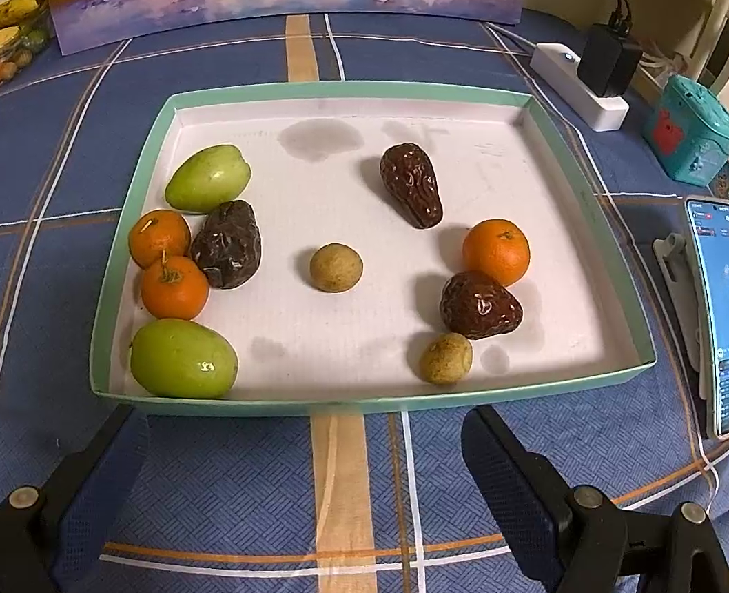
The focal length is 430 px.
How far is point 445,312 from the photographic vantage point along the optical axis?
0.212 m

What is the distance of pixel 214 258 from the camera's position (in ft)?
0.657

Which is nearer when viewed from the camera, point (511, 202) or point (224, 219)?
point (224, 219)

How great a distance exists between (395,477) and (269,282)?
12.2cm

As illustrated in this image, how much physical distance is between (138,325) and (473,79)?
351mm

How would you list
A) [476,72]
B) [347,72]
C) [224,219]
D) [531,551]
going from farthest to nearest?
[476,72] > [347,72] > [224,219] > [531,551]

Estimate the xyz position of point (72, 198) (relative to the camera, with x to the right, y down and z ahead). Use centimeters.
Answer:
(-21.2, -7.3, 25.1)

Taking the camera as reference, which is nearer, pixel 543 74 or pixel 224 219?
pixel 224 219

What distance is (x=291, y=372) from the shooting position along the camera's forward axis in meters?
0.204

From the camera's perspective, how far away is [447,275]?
0.241m

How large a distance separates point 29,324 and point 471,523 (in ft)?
0.898

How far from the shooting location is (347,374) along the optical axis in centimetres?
20.7

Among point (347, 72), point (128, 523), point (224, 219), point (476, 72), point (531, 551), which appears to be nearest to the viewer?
point (531, 551)

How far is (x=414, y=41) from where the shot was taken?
385mm

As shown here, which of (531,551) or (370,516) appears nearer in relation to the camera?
(531,551)

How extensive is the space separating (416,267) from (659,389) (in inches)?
7.01

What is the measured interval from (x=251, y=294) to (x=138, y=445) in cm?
13.8

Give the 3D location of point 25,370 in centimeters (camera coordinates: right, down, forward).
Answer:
(-19.6, 4.5, 18.5)

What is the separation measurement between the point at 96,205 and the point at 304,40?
0.854ft

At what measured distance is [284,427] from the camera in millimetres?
192

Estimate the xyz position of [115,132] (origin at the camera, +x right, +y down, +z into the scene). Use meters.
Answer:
(-0.202, -0.138, 0.286)

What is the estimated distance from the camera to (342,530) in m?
0.169

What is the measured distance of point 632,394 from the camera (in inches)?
8.45
